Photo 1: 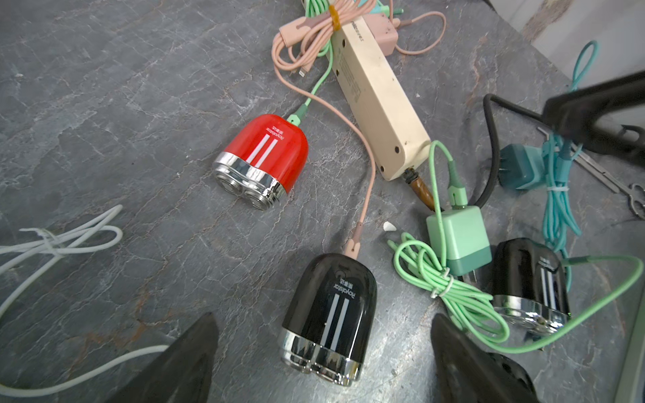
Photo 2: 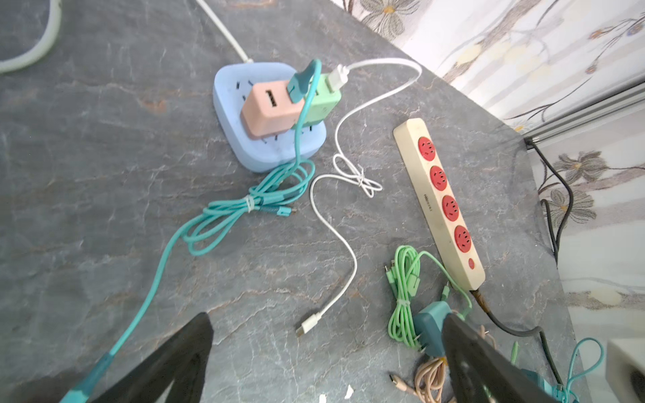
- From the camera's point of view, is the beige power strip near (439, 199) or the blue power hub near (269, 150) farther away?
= beige power strip
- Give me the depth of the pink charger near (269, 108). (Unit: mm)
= 165
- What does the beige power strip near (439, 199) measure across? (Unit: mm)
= 51
